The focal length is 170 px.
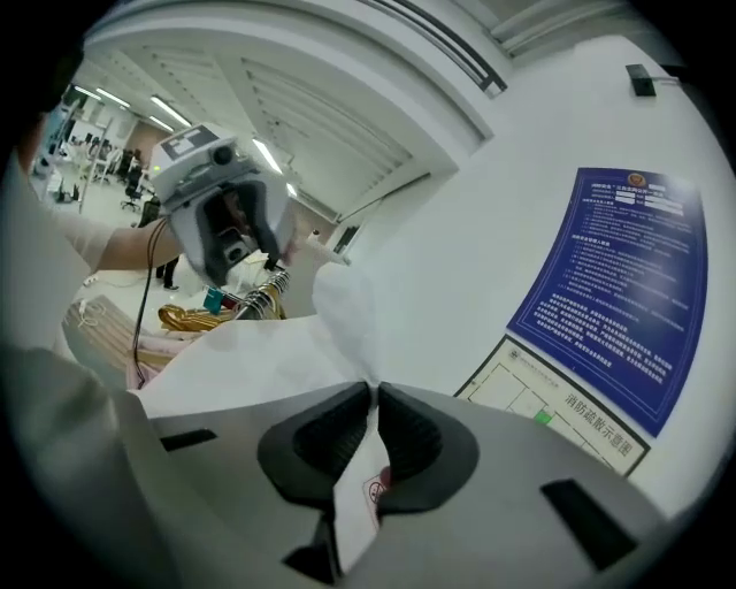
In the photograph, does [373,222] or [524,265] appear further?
[373,222]

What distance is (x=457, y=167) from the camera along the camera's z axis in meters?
0.718

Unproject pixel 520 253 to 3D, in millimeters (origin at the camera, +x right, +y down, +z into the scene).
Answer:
(319, -93, 302)

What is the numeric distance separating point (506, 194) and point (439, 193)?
444 mm

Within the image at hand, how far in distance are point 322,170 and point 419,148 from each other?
2.410m

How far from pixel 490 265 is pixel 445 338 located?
205 mm

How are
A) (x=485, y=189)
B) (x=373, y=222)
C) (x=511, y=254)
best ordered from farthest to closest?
(x=373, y=222) → (x=485, y=189) → (x=511, y=254)

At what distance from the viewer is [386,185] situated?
168.7 cm

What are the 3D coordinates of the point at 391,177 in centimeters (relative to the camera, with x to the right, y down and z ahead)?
(19.7, -122.4, 157.8)

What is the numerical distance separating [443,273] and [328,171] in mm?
2888

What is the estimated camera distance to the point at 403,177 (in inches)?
52.18

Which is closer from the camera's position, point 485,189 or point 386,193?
point 485,189

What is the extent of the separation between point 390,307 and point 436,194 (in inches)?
25.83

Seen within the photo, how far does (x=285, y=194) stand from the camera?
0.375ft

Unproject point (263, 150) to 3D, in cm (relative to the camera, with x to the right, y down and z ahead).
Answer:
(-145.4, -196.6, 168.6)

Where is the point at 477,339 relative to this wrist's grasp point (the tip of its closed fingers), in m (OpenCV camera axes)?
(0.215, 0.033, 0.201)

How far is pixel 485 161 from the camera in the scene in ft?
1.846

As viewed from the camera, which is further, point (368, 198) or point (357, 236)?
point (368, 198)

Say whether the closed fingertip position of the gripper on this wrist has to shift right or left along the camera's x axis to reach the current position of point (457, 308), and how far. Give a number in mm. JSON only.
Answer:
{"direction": "right", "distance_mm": 209}

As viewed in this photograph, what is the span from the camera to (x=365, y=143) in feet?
4.389

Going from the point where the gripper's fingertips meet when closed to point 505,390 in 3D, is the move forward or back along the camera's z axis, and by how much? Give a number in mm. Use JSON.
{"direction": "forward", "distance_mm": 112}

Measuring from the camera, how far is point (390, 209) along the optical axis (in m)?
1.380

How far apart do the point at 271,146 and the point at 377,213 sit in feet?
5.649

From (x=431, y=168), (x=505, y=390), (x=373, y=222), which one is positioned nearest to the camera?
(x=505, y=390)

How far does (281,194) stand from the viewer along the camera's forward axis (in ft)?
0.370

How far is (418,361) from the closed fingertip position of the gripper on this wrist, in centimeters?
33.9

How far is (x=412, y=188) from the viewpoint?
3.970 feet
